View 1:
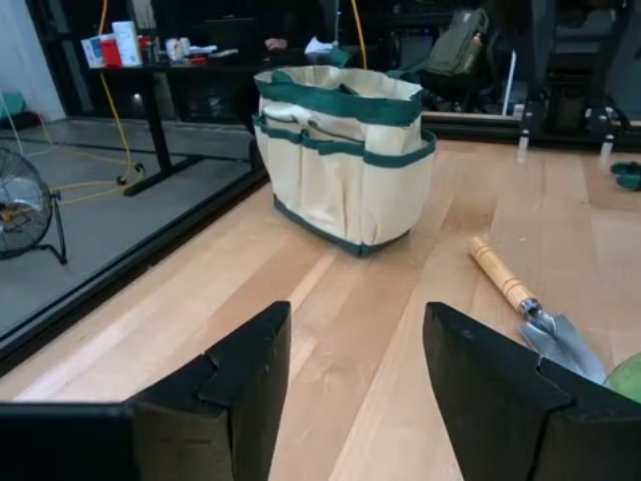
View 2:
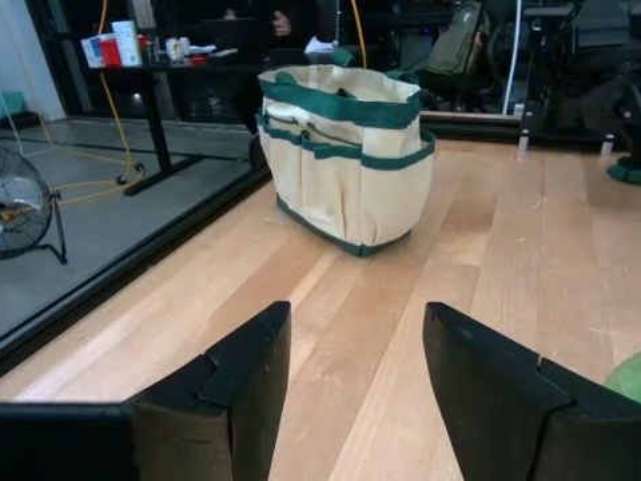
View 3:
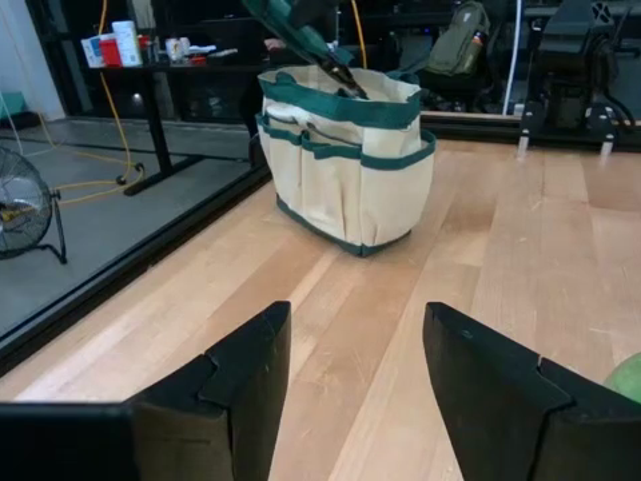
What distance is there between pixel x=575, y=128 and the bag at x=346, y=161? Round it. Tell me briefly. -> About 0.4 m.
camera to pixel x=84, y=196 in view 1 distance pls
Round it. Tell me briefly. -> Close to 2.6 m.
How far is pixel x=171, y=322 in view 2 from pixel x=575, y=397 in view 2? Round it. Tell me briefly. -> Just about 0.3 m.
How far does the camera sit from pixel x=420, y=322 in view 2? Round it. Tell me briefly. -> 0.3 m from the camera.
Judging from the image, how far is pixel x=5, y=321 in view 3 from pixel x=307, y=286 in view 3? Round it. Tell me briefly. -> Around 1.8 m.
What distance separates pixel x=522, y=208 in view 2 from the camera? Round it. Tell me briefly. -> 0.5 m.
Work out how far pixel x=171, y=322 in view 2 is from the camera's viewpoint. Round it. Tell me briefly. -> Around 0.3 m.
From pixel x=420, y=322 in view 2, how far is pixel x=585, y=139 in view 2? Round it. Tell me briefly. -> roughly 0.5 m
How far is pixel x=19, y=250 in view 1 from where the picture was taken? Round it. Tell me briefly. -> 1.9 m from the camera.
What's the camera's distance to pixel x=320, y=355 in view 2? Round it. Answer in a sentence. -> I'd estimate 0.3 m.
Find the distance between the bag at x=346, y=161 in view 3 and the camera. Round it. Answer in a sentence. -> It's 0.4 m away.
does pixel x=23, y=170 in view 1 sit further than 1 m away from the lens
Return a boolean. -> true
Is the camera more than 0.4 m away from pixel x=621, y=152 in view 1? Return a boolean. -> true
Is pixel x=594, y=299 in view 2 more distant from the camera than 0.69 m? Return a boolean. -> false
